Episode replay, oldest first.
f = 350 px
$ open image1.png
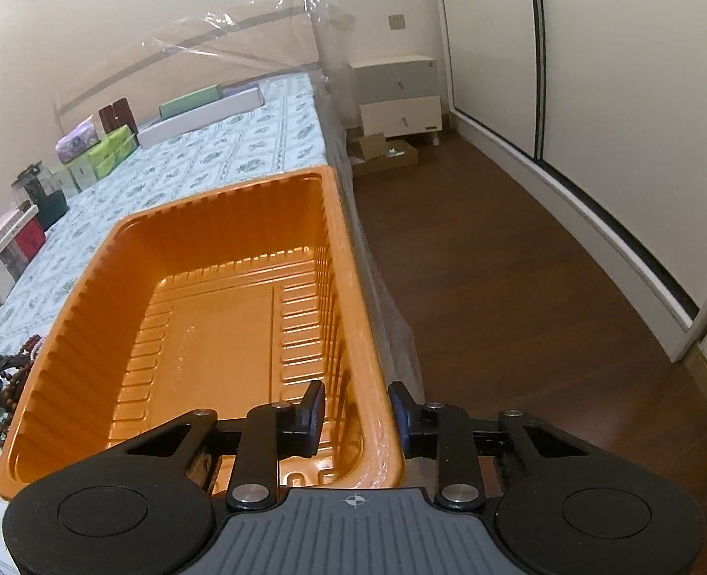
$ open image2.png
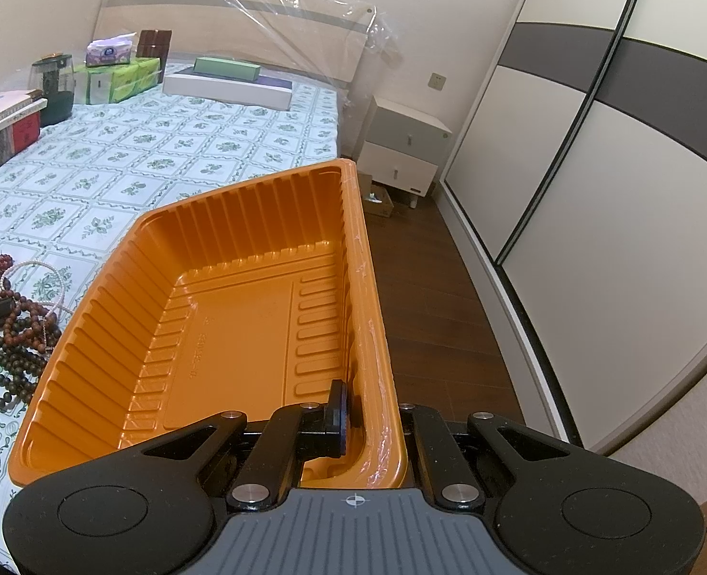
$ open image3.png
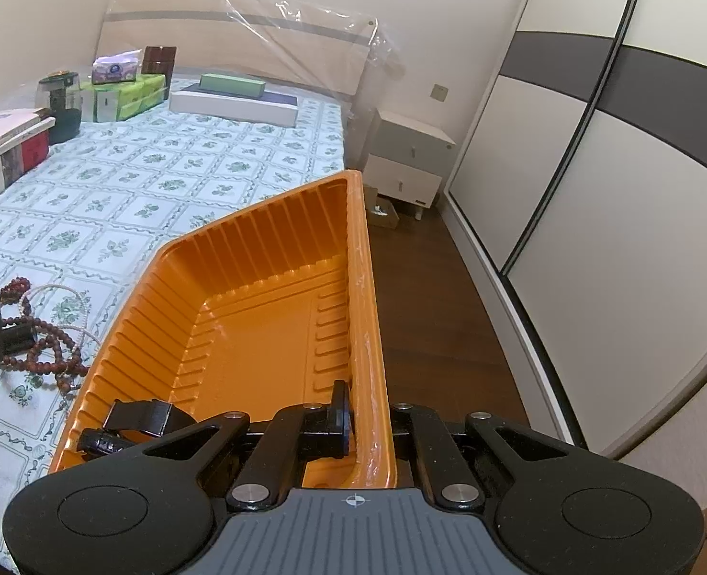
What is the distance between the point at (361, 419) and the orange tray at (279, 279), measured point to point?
approx. 20.3 cm
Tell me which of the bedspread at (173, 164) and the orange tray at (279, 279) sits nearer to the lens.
the orange tray
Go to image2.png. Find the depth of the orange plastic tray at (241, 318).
approx. 22.9 cm
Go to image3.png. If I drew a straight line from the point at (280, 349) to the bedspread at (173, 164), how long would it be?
approx. 50.2 cm
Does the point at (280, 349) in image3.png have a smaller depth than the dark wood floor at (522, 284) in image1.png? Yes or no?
yes
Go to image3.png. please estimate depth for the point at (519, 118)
approx. 141.0 cm
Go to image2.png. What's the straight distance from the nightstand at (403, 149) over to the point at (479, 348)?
approx. 102.5 cm
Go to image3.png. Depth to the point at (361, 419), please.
approx. 10.0 cm
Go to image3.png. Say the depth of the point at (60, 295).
approx. 27.4 cm
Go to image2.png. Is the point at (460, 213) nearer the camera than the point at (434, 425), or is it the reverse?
the point at (434, 425)
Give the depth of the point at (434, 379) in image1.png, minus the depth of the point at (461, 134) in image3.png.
-113.4 cm
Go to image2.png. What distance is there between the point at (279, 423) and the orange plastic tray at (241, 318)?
approx. 15.6 cm
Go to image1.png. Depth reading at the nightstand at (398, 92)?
approx. 151.7 cm
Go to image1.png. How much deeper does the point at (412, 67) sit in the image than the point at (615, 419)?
approx. 84.4 cm
